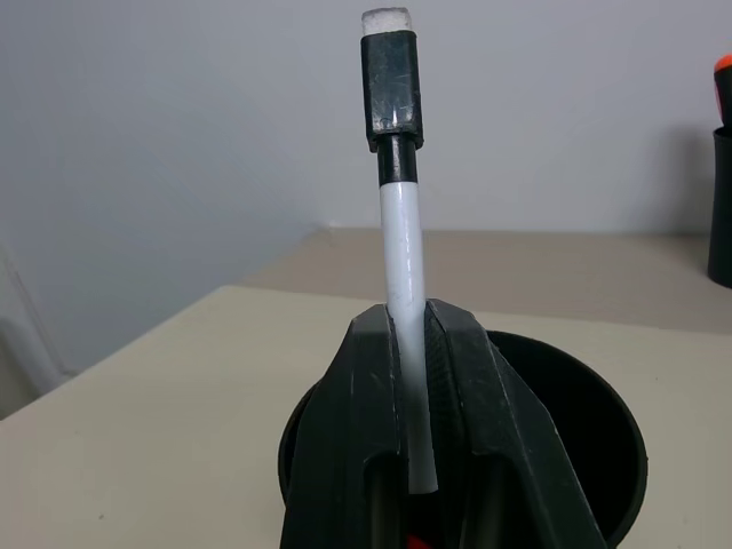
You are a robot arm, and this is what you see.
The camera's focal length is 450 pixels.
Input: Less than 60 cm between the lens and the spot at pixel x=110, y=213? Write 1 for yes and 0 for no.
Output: 0
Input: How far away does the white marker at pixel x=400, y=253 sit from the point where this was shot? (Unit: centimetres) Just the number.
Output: 9.8
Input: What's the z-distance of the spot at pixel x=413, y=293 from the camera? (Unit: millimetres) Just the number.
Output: 94
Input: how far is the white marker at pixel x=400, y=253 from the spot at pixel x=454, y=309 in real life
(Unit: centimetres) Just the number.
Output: 1.8
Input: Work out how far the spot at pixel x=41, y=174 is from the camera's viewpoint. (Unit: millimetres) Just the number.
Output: 820
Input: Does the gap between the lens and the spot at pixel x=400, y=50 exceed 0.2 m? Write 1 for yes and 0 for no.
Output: 0
